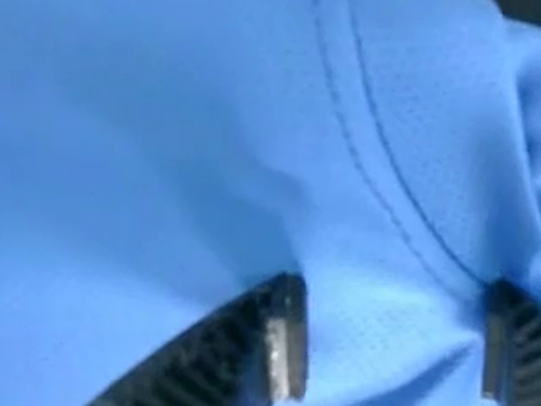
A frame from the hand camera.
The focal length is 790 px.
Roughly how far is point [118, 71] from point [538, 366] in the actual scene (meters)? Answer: 0.078 meters
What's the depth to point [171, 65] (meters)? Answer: 0.129 meters
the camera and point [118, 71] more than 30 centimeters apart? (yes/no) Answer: No
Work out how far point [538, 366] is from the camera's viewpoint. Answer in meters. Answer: 0.103 meters
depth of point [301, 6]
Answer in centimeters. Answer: 12.3 centimeters
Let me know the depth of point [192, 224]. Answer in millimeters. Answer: 133 millimeters
